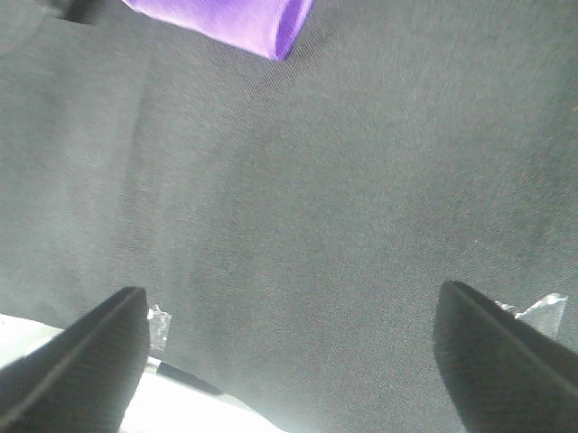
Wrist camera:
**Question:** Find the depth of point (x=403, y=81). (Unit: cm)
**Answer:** 33.5 cm.

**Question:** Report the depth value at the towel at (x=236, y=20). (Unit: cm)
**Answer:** 33.5 cm.

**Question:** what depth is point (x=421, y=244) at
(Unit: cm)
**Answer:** 34.2 cm.

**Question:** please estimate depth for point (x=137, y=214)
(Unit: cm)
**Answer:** 39.9 cm.

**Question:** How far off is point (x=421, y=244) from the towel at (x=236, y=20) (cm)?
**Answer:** 21.7 cm.

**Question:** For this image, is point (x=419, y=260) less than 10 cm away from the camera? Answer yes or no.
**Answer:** No.

